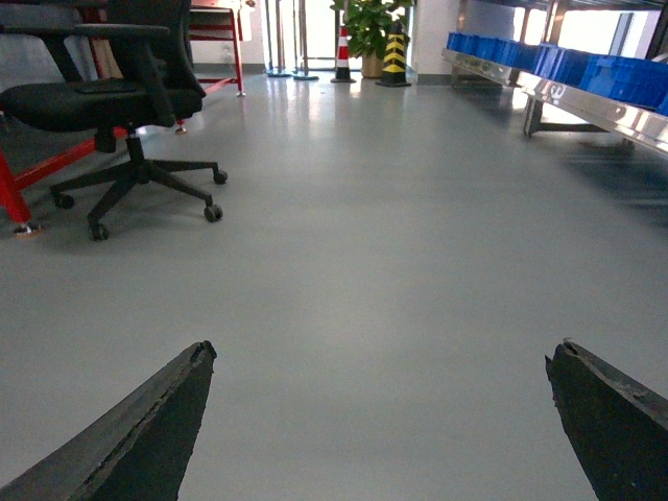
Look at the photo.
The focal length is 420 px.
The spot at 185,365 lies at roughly 8.9 cm from the camera.
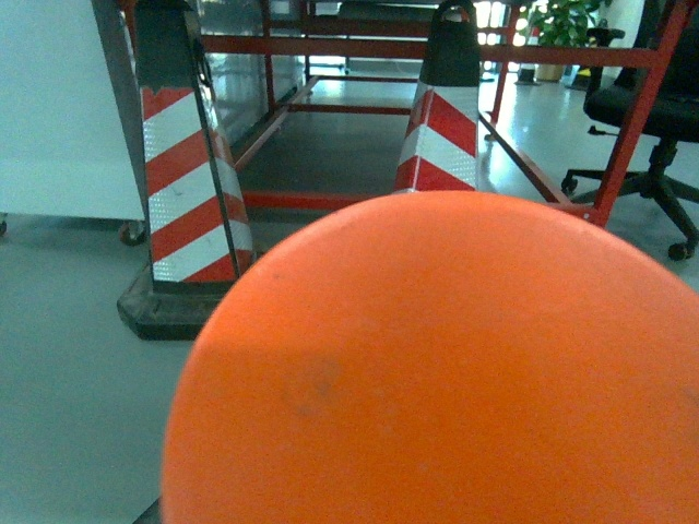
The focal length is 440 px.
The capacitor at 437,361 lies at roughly 6.9 cm from the camera.
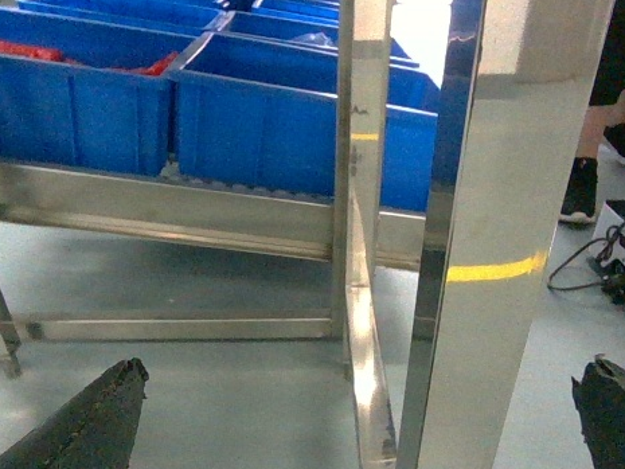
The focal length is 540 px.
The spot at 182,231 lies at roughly 88.6 cm from the camera.
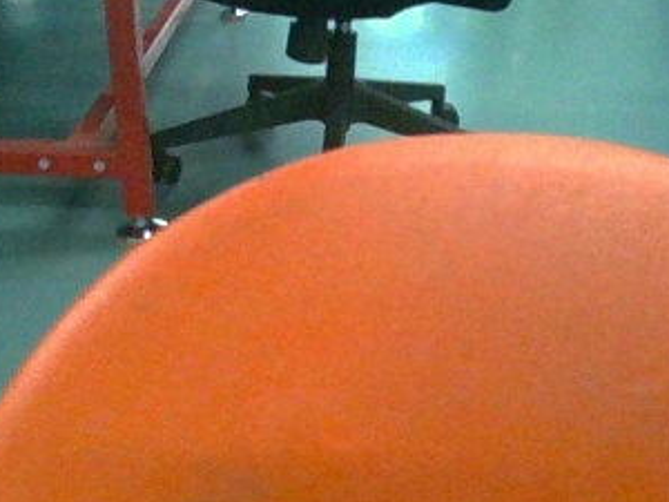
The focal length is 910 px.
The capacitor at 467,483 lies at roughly 7.1 cm from the camera.
